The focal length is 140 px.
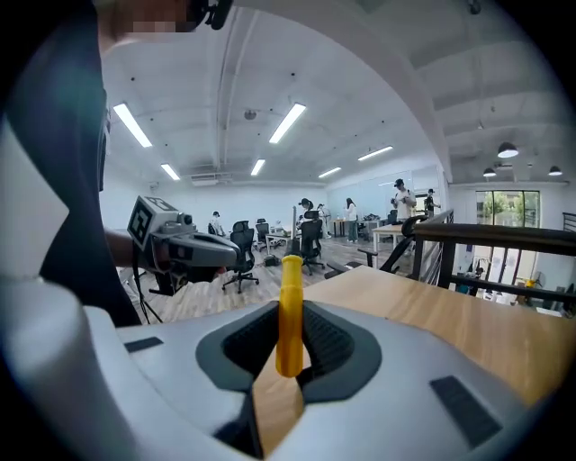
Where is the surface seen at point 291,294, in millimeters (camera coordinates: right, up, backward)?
(1, -53, -112)

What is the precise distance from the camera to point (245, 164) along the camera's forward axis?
5.143 meters

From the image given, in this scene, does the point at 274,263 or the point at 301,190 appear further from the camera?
the point at 301,190

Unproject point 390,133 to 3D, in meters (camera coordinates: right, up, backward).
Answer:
(3.386, 3.400, -3.365)

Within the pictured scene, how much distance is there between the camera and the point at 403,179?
12.158 feet

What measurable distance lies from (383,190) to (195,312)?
6.186 meters

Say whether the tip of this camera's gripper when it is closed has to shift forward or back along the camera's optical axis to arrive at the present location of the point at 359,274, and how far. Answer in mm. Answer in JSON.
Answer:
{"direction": "forward", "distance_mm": 595}

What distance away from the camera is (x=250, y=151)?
4.329 metres

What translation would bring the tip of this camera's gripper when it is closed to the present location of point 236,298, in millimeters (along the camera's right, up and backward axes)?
(-847, -970, -1858)

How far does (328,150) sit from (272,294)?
17.985 feet

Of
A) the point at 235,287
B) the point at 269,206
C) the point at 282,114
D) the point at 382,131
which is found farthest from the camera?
the point at 269,206

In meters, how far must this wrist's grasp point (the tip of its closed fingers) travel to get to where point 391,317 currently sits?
0.472

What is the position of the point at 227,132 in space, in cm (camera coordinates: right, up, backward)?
(-158.4, 255.7, -279.4)

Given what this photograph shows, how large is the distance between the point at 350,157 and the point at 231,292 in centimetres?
627.5

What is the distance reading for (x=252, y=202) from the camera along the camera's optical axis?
5496mm

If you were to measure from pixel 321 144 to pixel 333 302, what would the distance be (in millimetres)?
5349

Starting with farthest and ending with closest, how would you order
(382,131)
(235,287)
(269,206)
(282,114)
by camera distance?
(269,206) > (382,131) > (282,114) > (235,287)

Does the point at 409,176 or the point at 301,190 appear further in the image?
the point at 301,190

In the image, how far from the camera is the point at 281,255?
4.105 meters

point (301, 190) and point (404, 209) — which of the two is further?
point (301, 190)

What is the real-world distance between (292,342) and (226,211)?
576.4cm

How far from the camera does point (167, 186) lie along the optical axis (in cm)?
422.1

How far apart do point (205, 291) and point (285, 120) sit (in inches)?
135.81

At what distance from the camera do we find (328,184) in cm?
622.2

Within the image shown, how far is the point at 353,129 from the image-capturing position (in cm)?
345.4

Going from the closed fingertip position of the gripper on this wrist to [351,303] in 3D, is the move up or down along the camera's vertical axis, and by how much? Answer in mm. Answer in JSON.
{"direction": "down", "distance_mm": 217}

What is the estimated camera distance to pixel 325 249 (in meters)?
4.208
